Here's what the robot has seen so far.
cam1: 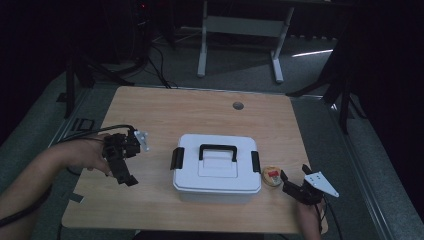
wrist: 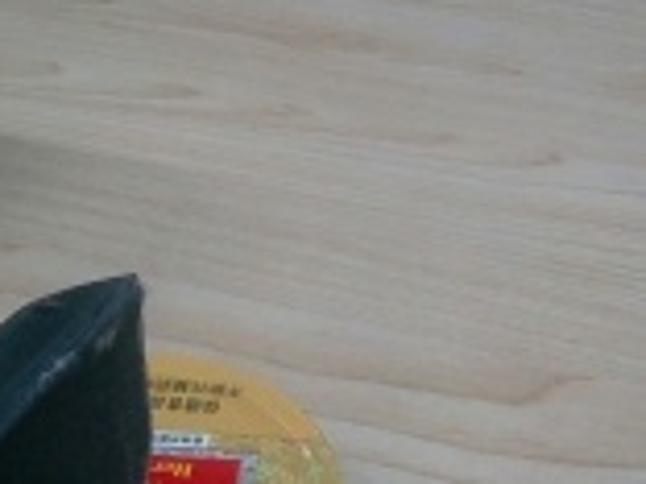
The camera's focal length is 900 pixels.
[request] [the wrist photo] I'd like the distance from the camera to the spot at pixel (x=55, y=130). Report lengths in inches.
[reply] Approx. 10.9 inches.
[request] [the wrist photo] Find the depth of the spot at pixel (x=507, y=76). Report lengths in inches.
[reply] Approx. 12.5 inches.
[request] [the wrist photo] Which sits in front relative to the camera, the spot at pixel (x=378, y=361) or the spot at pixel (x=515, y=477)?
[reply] The spot at pixel (x=515, y=477).
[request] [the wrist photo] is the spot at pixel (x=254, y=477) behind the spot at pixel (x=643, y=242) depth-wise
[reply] No.
